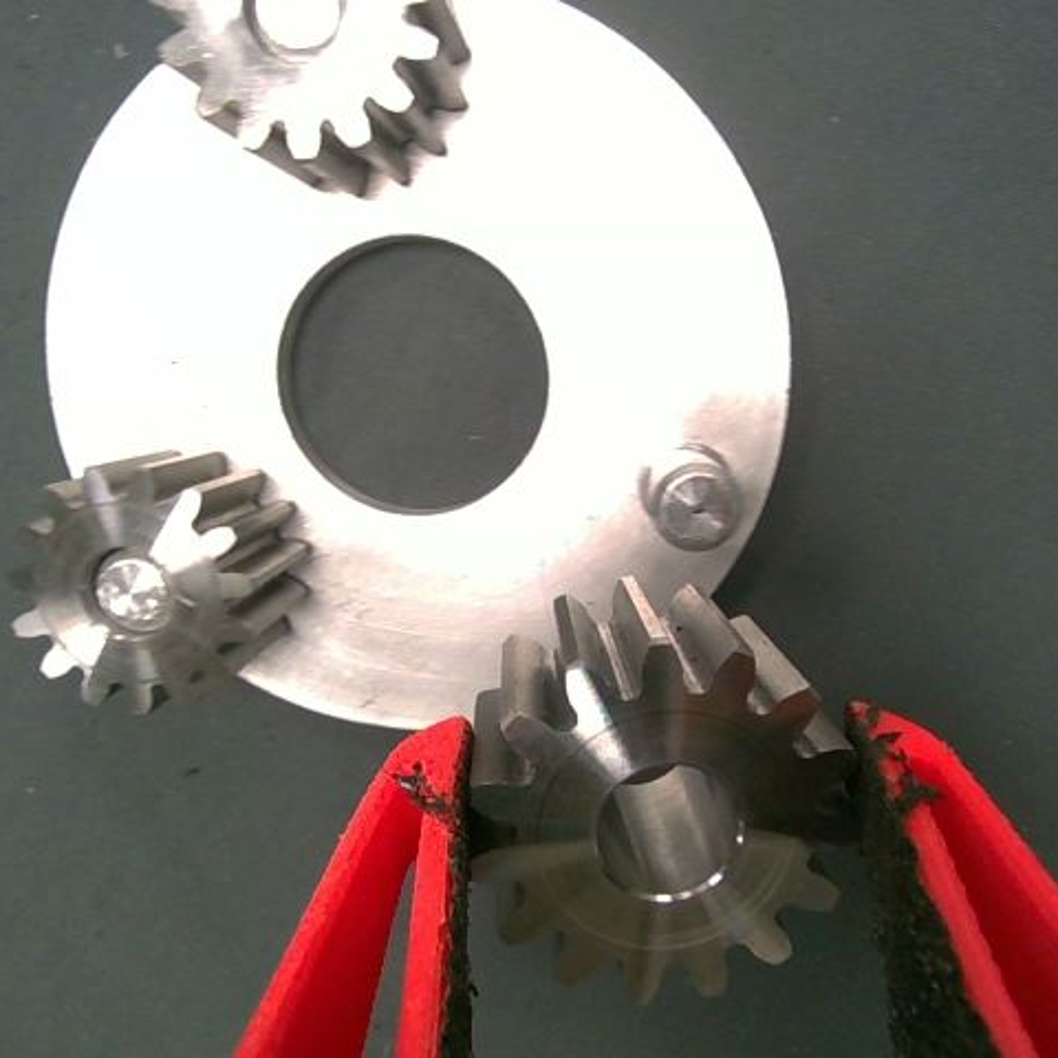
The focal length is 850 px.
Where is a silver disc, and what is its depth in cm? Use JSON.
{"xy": [589, 181], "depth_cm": 15.4}
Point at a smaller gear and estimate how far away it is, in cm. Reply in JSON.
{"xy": [159, 583], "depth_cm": 13.9}
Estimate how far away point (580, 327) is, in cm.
15.7
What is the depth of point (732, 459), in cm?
16.0
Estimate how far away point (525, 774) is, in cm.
8.7
